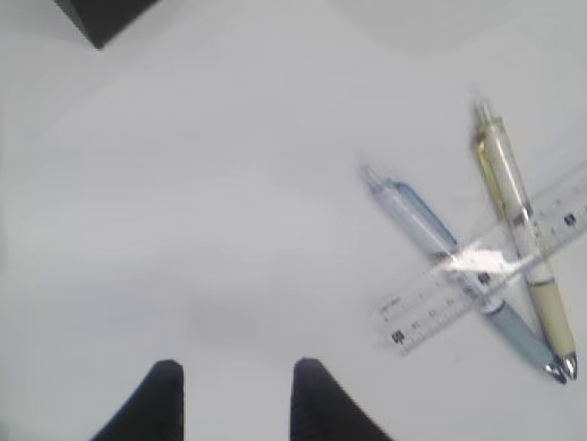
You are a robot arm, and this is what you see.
To list the beige pen located at x=494, y=152 after the blue-grey pen located at x=397, y=197 when naming things across the image from one edge to the other, which edge, left or right, do you begin at? -> left
Which way should the blue-grey pen located at x=397, y=197 slide to get farther from the centre of the photo, right or left? -> right
On which side should I place a label so it stays clear of the beige pen located at x=494, y=152, right or left? -> left
